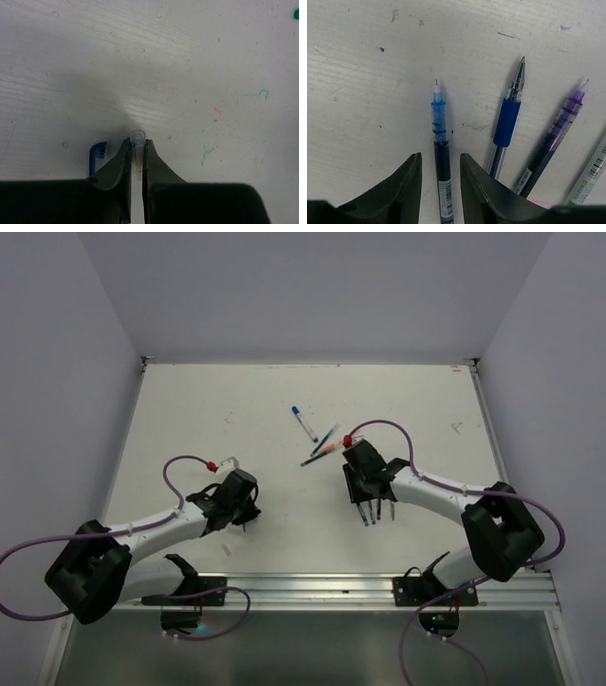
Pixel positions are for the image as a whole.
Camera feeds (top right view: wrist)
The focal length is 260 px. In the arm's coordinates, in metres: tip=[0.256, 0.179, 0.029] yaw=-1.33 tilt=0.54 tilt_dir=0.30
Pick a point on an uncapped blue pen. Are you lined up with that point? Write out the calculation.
Uncapped blue pen: at (441, 146)
Going straight down, the gripper lands at: (441, 139)
Gap right in the image: about 0.000 m
Gap up in the image: about -0.005 m
Image right, in the arm's axes = (cos(yaw), sin(yaw)) = (cos(-1.33), sin(-1.33)) = (0.238, -0.971)
Image up, in the arm's axes = (-sin(yaw), cos(yaw)) = (0.971, 0.238)
Move = gap right * image right + gap up * image up = 0.000 * (0.238, -0.971) + (-0.005) * (0.971, 0.238) = (-0.005, -0.001) m
Target = tip + move = (0.256, 0.179) + (-0.005, -0.001) = (0.251, 0.178) m
Distance to move = sqrt((-0.005)^2 + (-0.001)^2) = 0.005 m
Lined up (within 0.02 m)? 0.005 < 0.02, so yes
